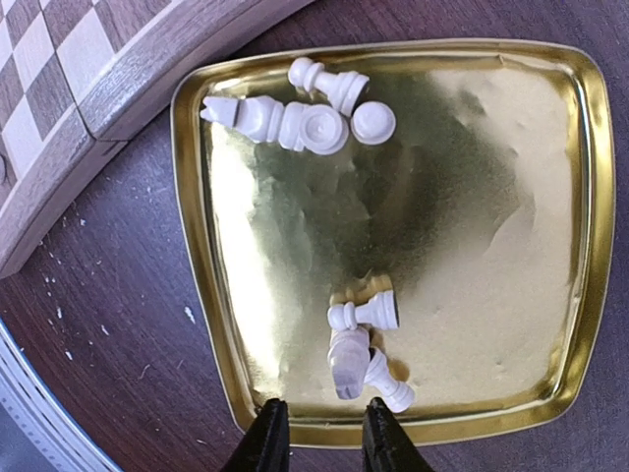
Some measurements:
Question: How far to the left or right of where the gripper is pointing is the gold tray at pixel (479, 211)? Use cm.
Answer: right 6.1 cm

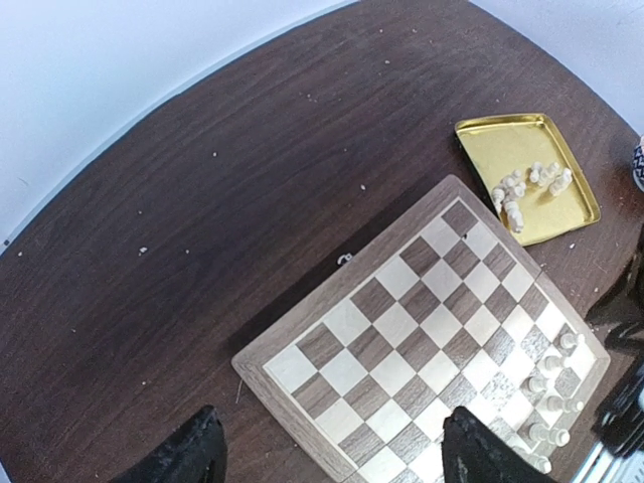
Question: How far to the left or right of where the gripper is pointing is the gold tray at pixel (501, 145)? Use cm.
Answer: right 21.9 cm

